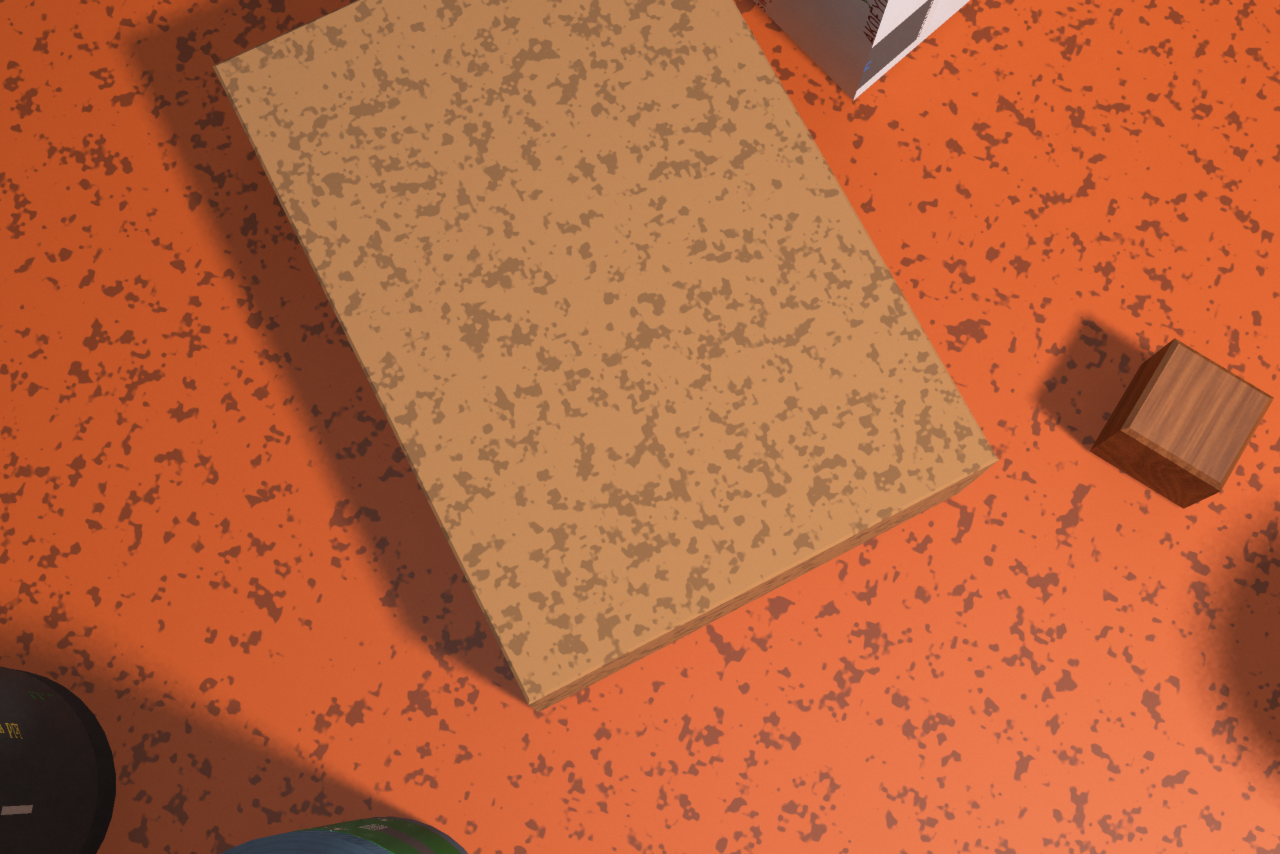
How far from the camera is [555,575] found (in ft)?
1.23

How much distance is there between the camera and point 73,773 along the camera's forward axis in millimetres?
380

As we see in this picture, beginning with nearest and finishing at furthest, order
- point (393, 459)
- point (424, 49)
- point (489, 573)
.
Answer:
1. point (489, 573)
2. point (424, 49)
3. point (393, 459)

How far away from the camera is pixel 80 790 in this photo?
0.38m

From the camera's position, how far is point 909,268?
1.466ft

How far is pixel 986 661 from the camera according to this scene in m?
0.42

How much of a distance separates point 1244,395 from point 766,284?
132mm

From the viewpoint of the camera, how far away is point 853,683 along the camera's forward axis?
16.55 inches

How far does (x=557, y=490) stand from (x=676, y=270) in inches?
2.53

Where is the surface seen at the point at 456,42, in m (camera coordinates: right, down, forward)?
(-0.048, -0.101, 0.406)

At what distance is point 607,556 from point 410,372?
0.222 feet

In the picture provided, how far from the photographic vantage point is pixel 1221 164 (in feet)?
1.49

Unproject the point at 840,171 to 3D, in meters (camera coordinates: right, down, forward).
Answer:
(0.059, -0.075, 0.453)

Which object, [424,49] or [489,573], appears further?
[424,49]

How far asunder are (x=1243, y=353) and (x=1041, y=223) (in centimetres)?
6.8

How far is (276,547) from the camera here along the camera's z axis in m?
0.43

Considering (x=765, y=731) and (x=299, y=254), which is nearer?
(x=765, y=731)
